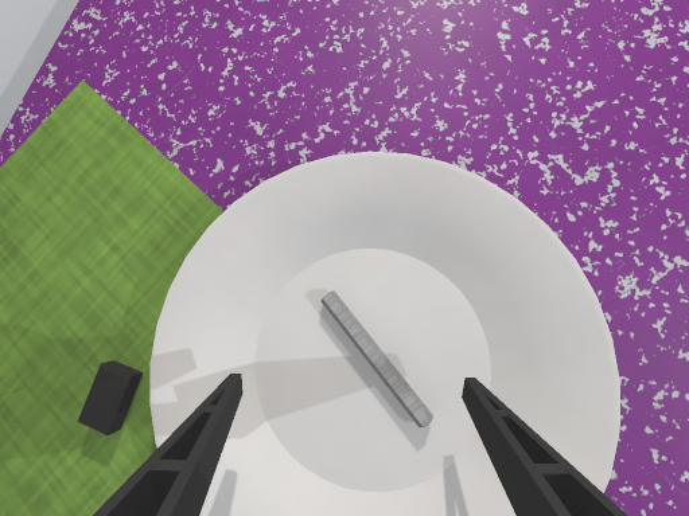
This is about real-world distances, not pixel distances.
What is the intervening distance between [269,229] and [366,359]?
7.8 centimetres

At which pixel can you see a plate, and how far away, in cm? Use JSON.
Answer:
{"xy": [425, 309], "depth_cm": 15.8}

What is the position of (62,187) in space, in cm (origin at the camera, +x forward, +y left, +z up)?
(19.4, 16.6, 4.2)

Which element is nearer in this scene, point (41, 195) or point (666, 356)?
point (666, 356)

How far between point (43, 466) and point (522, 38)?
34.1cm

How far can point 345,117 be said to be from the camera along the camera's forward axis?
0.181m

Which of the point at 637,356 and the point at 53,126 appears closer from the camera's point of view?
the point at 637,356

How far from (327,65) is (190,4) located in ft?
0.321

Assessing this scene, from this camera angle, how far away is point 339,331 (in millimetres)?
162

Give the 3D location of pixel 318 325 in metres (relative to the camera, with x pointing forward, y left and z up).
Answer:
(0.163, 0.013, -0.034)

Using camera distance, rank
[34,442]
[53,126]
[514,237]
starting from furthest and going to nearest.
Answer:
[53,126]
[34,442]
[514,237]

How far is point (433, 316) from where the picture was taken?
0.158 meters

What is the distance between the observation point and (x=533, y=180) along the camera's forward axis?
0.165 m

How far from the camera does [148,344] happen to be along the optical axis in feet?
0.576

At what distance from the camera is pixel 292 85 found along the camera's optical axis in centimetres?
18.7

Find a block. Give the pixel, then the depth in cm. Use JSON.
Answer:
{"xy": [109, 397], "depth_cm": 16.2}

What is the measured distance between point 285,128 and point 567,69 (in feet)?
0.496

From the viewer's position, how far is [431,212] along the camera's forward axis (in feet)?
0.509

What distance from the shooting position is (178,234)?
0.597 feet
